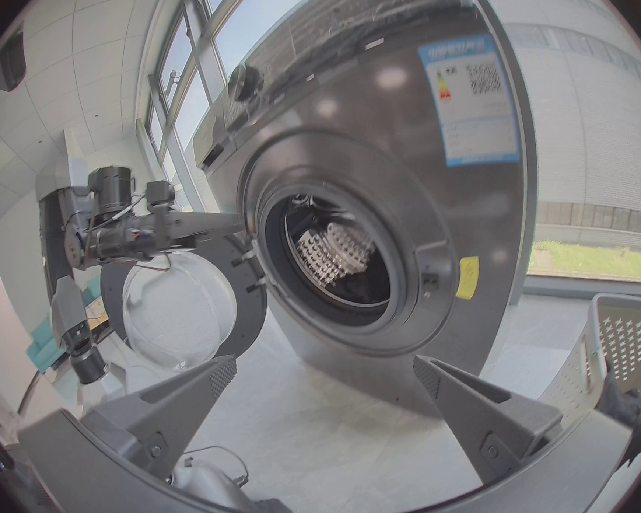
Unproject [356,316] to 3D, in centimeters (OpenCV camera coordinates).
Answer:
(8.0, 13.1, 40.8)

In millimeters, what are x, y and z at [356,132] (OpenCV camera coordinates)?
(37, -130, 179)

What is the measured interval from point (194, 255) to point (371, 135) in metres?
0.419

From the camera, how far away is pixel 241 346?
488 millimetres

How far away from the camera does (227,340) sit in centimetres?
45.3

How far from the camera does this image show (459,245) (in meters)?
0.173

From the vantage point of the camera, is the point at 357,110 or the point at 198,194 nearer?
the point at 357,110

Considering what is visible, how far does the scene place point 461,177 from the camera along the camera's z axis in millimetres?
141

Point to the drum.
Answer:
(334, 254)

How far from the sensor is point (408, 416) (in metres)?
0.404

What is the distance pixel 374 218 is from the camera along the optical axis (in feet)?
0.749

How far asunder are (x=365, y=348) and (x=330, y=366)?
0.228 meters

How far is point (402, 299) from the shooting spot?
0.852 feet

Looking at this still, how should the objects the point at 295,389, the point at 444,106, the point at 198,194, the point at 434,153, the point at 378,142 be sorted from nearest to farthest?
the point at 444,106 → the point at 434,153 → the point at 378,142 → the point at 295,389 → the point at 198,194

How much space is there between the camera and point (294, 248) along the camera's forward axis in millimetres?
499

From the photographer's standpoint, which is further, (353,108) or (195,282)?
(195,282)

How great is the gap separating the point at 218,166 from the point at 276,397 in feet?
2.420

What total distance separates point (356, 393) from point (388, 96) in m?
0.701
